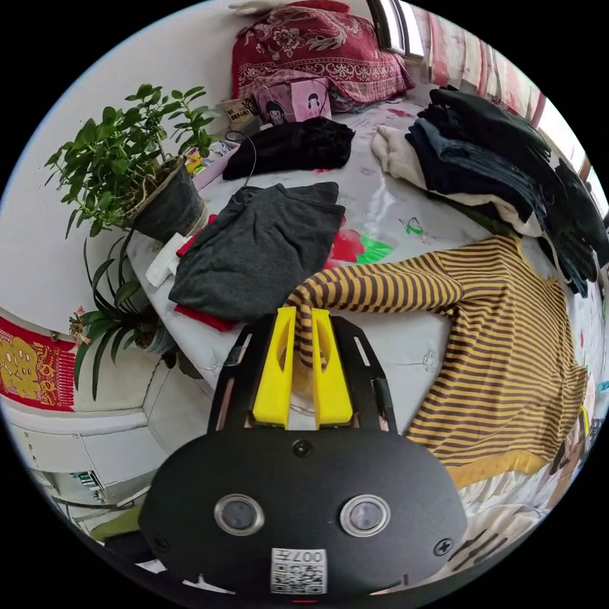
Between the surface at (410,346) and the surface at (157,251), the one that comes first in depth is the surface at (410,346).
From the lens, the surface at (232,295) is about 10.9 in away.
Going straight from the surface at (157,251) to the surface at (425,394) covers 30.2 in.
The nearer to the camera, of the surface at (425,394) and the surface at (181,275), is the surface at (425,394).
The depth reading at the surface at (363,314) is 11.6 in.
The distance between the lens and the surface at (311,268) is 12.3 in.
